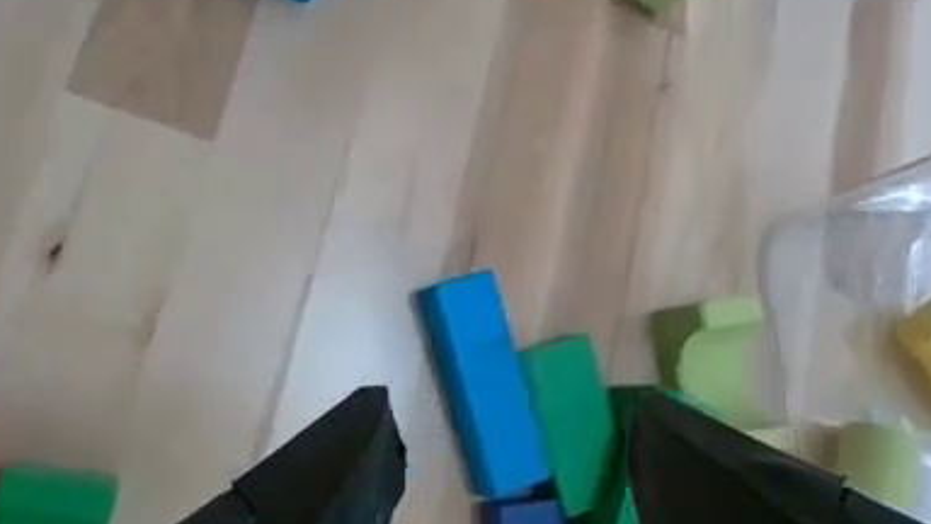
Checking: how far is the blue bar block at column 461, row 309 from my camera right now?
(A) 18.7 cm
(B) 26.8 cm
B
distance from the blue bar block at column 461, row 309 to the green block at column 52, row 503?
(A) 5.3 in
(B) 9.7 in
A
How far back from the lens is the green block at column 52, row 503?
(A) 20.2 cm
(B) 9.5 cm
A
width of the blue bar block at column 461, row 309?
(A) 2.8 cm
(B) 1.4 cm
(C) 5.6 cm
A
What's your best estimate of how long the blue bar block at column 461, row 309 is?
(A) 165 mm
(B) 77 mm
B
